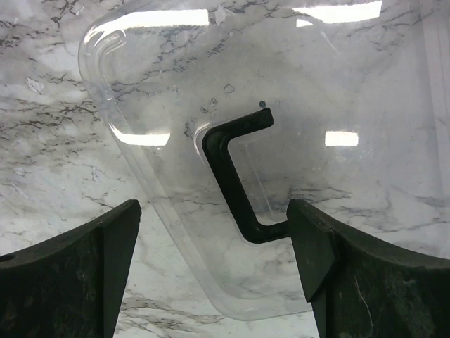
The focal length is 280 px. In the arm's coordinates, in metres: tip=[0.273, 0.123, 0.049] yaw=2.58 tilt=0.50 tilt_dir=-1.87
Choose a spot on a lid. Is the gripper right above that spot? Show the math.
Lid: pixel (350, 77)
Going straight down, the gripper lands at: (217, 193)
Gap right in the picture ≈ 0.070 m
Gap up in the picture ≈ 0.063 m
Picture right, in the arm's axes = (cos(yaw), sin(yaw)) = (cos(2.58), sin(2.58)) = (-0.846, 0.533)
Picture up, in the arm's axes = (-sin(yaw), cos(yaw)) = (-0.533, -0.846)
Move = gap right · picture right + gap up · picture up = 0.070 · (-0.846, 0.533) + 0.063 · (-0.533, -0.846) = (-0.093, -0.016) m
New position = tip + move = (0.273, 0.123) + (-0.093, -0.016) = (0.180, 0.107) m
Length of the move = √((-0.093)² + (-0.016)²) = 0.094 m
Lined up (within 0.02 m)? 0.094 ≥ 0.02, so no
